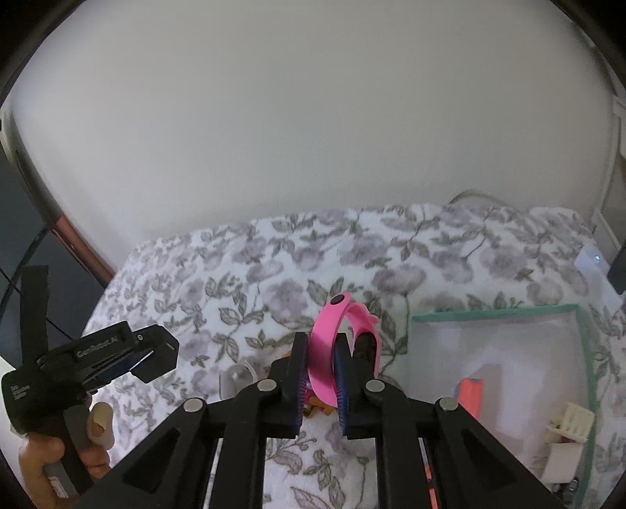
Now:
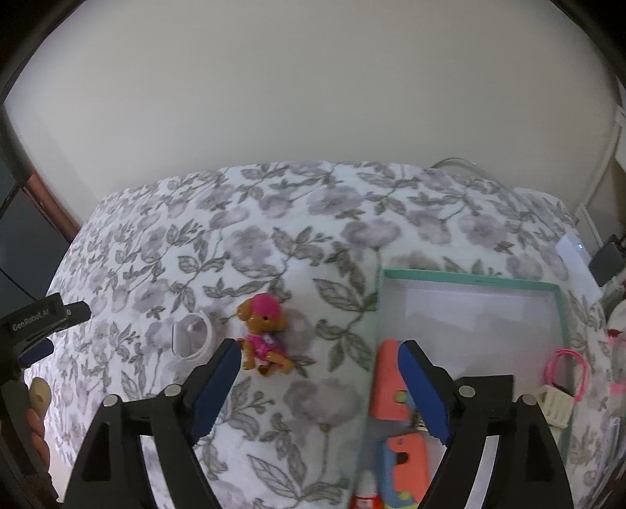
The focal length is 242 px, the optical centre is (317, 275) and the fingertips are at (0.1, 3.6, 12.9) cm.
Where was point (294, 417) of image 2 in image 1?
[334, 453]
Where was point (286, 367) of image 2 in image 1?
[327, 410]
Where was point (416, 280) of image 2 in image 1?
[443, 322]
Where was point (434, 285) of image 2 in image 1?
[459, 324]
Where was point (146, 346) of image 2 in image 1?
[192, 391]
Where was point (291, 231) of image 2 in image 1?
[325, 283]
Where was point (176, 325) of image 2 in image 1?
[222, 374]
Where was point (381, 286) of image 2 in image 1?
[411, 330]
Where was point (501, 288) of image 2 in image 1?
[523, 317]
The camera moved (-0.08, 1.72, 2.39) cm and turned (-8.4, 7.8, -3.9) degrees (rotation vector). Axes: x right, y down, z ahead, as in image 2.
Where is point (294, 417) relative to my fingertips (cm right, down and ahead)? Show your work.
Match in image 1: (334, 453)
Lens distortion: too large to triangulate
Depth by eye: about 19.0 cm
Right of the camera: about -2.1 cm
Down from the camera: about 12.8 cm
Offset = (right, down, depth) - fingertips = (-2.1, 12.8, 19.0) - (0.1, 3.6, 12.9) = (-2.2, 9.2, 6.1) cm
Between the fingers? no
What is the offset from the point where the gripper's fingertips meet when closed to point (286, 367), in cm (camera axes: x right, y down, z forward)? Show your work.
Match in image 1: (327, 410)
Lens distortion: too large to triangulate
Depth by eye: about 20.0 cm
Right of the camera: about -2.8 cm
Down from the camera: about 8.1 cm
Offset = (right, down, depth) - fingertips = (-2.8, 8.1, 20.0) - (0.1, 3.6, 12.9) = (-2.9, 4.5, 7.1) cm
Between the fingers? no
